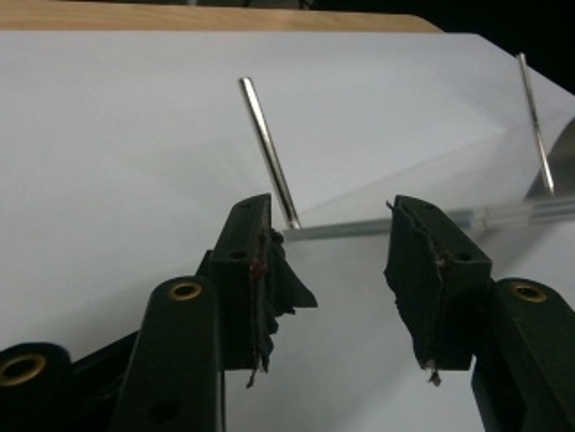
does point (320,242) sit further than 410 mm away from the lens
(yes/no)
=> No.
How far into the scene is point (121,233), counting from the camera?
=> 15.9 cm.
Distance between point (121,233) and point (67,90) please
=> 10.3 cm.
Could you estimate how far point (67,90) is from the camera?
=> 21.1 cm.
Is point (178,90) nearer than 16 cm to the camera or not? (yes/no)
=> No.
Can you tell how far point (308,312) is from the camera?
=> 16.0 cm.
